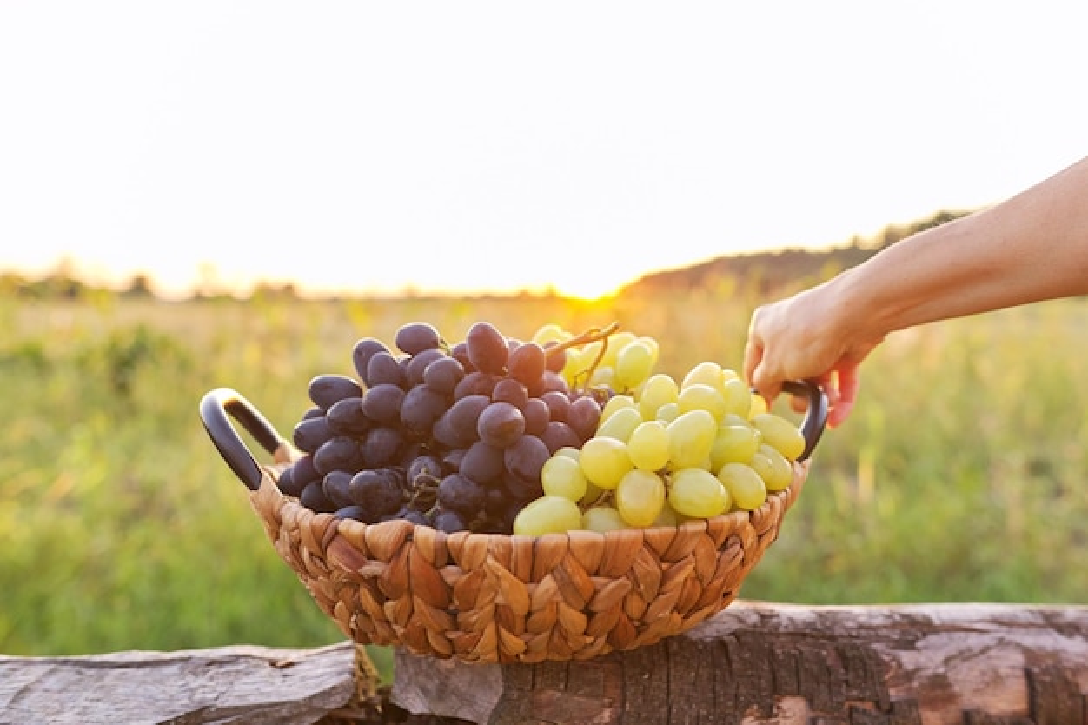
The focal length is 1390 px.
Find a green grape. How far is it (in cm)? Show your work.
Position in the image: (548, 517)
Edges: (515, 522), (581, 510)
Span in the image = √((581 − 515)² + (522 − 510)²) = 67 px
Physical span ≈ 3.6 cm
Depth = focal length × physical span ÷ span in the image = 1390 × 3.6 ÷ 67 = 74.7 cm
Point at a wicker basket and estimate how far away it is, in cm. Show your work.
Position in the image: (503, 567)
Edges: (268, 536), (737, 588)
Span in the image = √((737 − 268)² + (588 − 536)²) = 472 px
Physical span ≈ 25.0 cm
Depth = focal length × physical span ÷ span in the image = 1390 × 25.0 ÷ 472 = 73.6 cm
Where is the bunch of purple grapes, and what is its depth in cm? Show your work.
Position in the image: (438, 430)
Edges: (282, 472), (598, 395)
Span in the image = √((598 − 282)² + (472 − 395)²) = 325 px
Physical span ≈ 18.5 cm
Depth = focal length × physical span ÷ span in the image = 1390 × 18.5 ÷ 325 = 79.1 cm
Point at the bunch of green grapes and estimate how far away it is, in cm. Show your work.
Position in the image: (664, 449)
Edges: (515, 518), (782, 418)
Span in the image = √((782 − 515)² + (518 − 418)²) = 285 px
Physical span ≈ 15.8 cm
Depth = focal length × physical span ÷ span in the image = 1390 × 15.8 ÷ 285 = 77.1 cm
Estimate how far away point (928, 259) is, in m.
0.854
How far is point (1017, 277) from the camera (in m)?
0.825
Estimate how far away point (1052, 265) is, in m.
0.808
